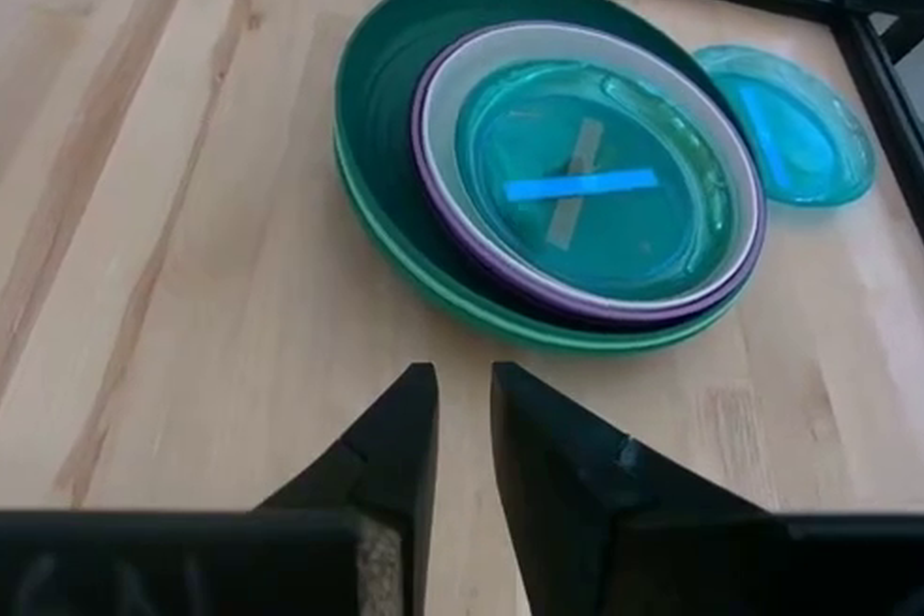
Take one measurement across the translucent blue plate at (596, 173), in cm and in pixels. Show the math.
True size ≈ 15.4 cm
Edges: (476, 92), (718, 266)
Size in the image = √((718 - 476)² + (266 - 92)²) = 298 px
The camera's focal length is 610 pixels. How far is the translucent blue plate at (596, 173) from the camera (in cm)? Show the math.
Depth = focal length × true size / size in the image = 610 × 15.4 / 298 = 31.5 cm
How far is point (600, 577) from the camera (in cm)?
6.2
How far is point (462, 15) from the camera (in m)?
0.363
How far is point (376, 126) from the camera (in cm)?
30.7
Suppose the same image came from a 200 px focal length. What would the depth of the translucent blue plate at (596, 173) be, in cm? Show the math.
Depth = focal length × true size / size in the image = 200 × 15.4 / 298 = 10.3 cm
